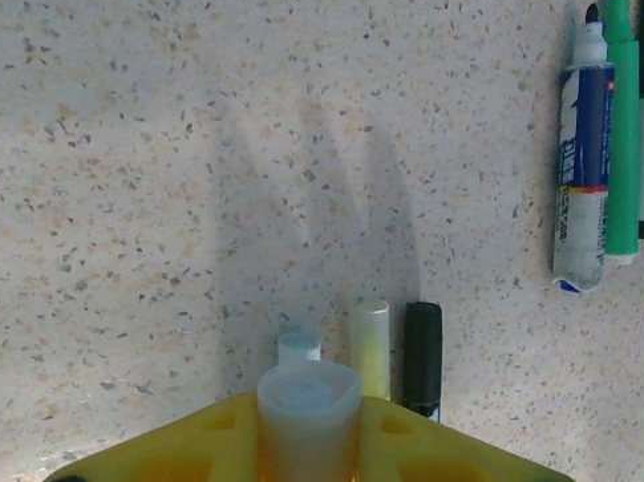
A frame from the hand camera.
Would the white cap near (308, 465) need a longer hook than the green marker near (620, 118) to pull it in to the camera? -> no
Viewing this photo on a small screen that starts at the top and scrolls down, which of the blue marker near (580, 157) or the white cap near (308, 465) comes into view first? -> the blue marker
Were the white cap near (308, 465) and the blue marker near (580, 157) swapped, would the camera then see the white cap near (308, 465) to the right or left of the blue marker near (580, 157)? -> right
Suppose the image is cut in two down the middle and only the left piece is saved. Is the blue marker near (580, 157) in the saved piece? -> no
Sorting by position in the frame with the highest in the image listed first, which of the white cap near (308, 465) or the green marker near (620, 118) comes first? -> the green marker
Before grasping, the arm should get the green marker near (620, 118) into the image centre. Should the camera yaw left or right? -> right
